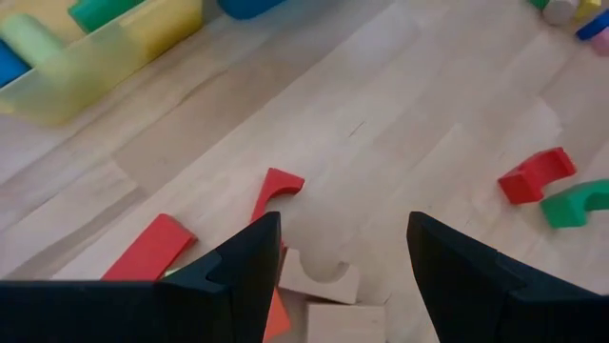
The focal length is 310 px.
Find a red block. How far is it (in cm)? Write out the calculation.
Location: (548, 166)
Edge pixels: (508, 197), (567, 156)
Size in pixels = sqrt((567 - 508)^2 + (197 - 156)^2) = 72 px
True size: about 7.0 cm
Distance = focal length * true size / size in pixels = 310 * 7.0 / 72 = 30.1 cm
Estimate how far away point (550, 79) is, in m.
0.356
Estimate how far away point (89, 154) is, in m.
0.245
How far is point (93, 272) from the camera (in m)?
0.228
